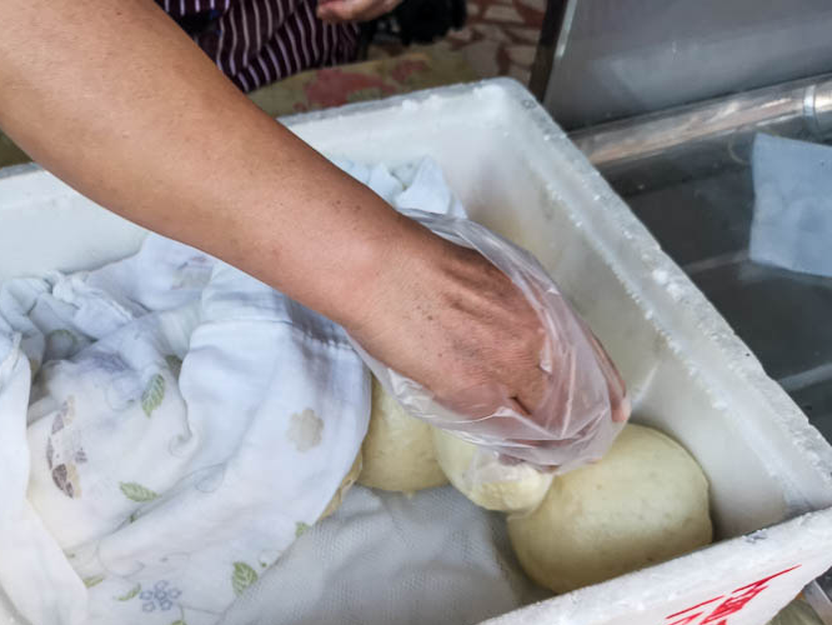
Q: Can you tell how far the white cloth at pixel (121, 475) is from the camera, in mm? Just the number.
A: 650
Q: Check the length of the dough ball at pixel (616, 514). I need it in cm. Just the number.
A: 11.2
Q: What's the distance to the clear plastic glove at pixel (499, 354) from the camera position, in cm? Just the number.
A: 56.7
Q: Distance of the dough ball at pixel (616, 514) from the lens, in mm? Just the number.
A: 642
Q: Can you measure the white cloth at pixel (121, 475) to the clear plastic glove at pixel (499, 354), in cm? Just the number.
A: 22.5
